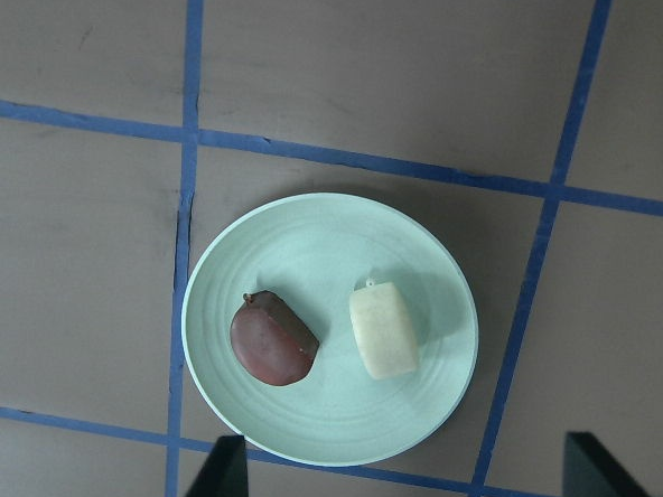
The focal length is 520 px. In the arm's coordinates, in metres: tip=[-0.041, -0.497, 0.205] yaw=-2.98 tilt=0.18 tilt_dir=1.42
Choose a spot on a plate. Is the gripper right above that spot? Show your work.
Plate: at (309, 247)
Going straight down, the gripper lands at: (396, 263)
Error right in the picture ≈ -0.059 m
Error up in the picture ≈ 0.011 m
Picture right, in the arm's axes = (cos(yaw), sin(yaw)) = (cos(-2.98), sin(-2.98)) = (-0.987, -0.161)
Picture up, in the arm's axes = (-sin(yaw), cos(yaw)) = (0.161, -0.987)
Move = error right × picture right + error up × picture up = -0.059 × (-0.987, -0.161) + 0.011 × (0.161, -0.987) = (0.060, -0.001) m
New position = tip + move = (-0.041, -0.497) + (0.060, -0.001) = (0.019, -0.498) m
Distance to move = √(0.060² + (-0.001)²) = 0.060 m
Lined up (within 0.02 m)? 0.060 ≥ 0.02, so no
